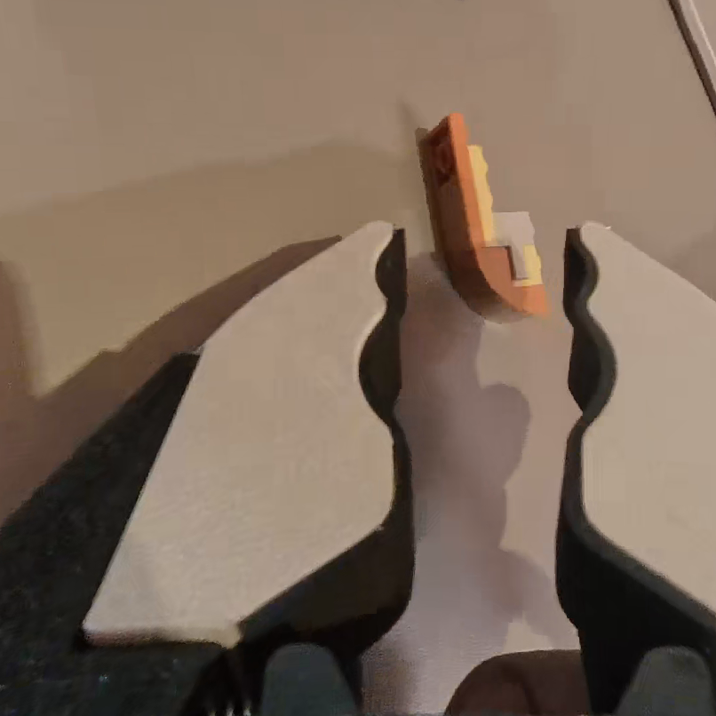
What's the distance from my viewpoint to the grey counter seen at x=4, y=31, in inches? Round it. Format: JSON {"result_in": 6}
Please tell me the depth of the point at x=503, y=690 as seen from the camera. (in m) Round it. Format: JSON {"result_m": 0.16}
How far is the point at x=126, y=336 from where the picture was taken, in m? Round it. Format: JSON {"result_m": 0.15}
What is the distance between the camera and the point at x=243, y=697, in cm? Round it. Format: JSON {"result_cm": 7}
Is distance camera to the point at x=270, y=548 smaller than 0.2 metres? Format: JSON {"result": true}
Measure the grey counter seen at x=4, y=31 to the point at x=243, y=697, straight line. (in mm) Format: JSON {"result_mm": 134}
